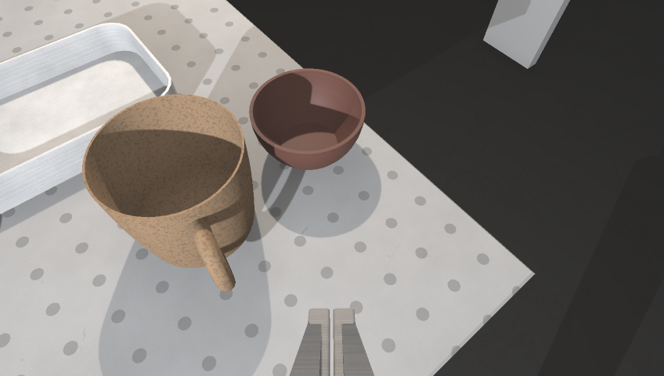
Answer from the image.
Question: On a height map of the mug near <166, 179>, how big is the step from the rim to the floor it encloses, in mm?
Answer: 67 mm

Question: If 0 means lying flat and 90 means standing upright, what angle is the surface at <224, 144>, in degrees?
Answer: 86°

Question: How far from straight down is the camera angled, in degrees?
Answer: 33°

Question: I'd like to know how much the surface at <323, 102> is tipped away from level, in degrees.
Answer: 63°

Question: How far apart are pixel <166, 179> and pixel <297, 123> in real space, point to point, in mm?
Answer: 108 mm

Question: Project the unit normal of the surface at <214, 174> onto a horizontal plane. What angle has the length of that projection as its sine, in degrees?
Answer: 0°

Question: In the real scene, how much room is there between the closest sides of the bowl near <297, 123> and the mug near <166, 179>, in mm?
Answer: 15 mm

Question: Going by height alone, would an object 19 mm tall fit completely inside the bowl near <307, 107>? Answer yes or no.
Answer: yes

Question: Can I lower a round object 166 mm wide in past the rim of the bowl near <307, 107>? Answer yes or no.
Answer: no

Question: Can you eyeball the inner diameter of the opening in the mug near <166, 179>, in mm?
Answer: 83 mm

